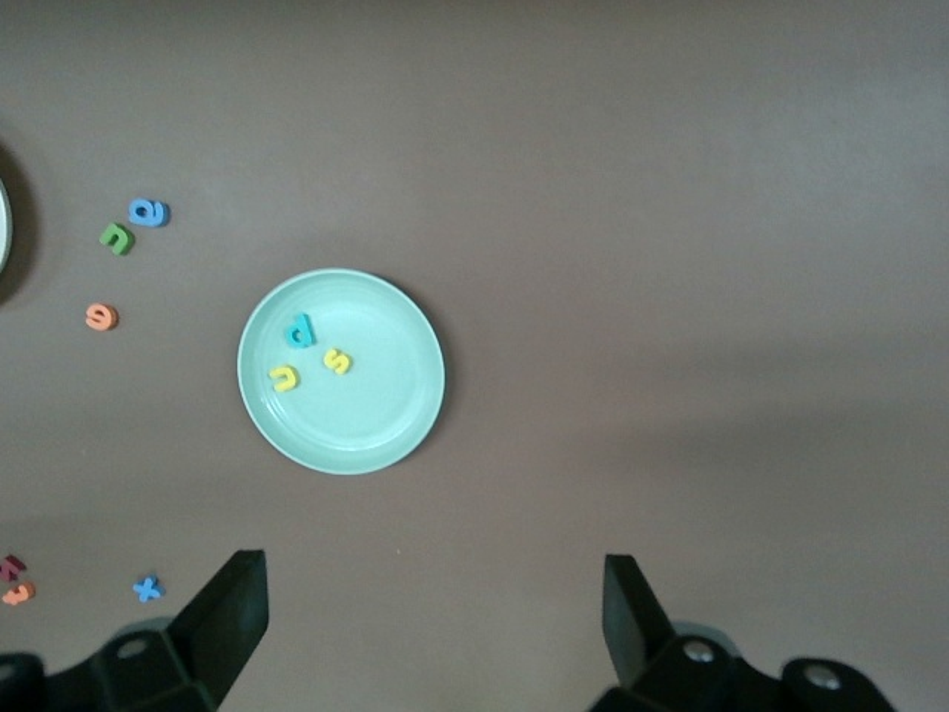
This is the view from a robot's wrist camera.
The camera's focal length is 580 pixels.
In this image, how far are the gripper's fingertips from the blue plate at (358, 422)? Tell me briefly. Close to 42.0 cm.
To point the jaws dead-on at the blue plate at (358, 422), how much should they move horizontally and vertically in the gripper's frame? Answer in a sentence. It's 10.5 cm left and 5.0 cm down in the gripper's frame.
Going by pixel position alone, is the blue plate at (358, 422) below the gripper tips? No.
